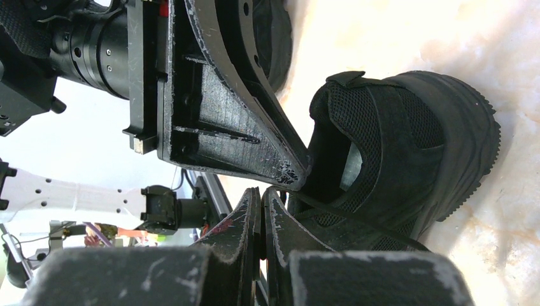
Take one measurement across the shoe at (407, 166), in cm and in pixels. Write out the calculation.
Real span ≈ 11.5 cm
Edge pixels: (310, 144), (480, 183)
Span in pixels = √((480 − 310)² + (183 − 144)²) = 174 px
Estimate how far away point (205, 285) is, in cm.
3.3
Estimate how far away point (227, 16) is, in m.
0.17
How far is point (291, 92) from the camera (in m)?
0.39
